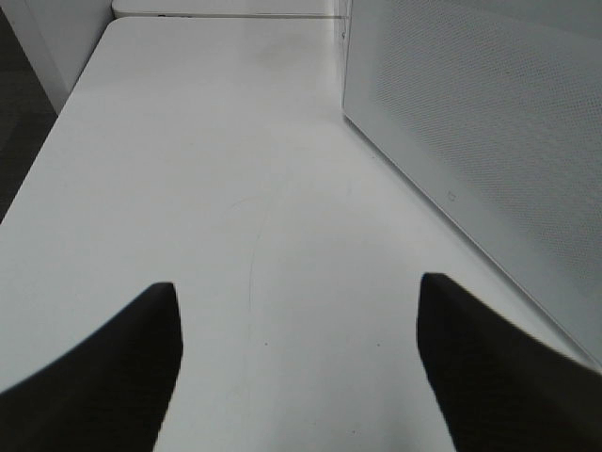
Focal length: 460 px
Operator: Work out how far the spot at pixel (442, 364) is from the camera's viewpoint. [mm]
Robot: 105
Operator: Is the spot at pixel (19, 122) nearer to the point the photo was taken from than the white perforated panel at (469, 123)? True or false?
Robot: false
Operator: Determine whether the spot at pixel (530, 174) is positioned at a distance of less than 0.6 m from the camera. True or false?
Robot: true
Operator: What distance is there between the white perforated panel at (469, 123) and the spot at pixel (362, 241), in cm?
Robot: 14.2
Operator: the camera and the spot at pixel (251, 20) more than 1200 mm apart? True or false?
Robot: false
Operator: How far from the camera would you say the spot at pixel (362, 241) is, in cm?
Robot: 43.8
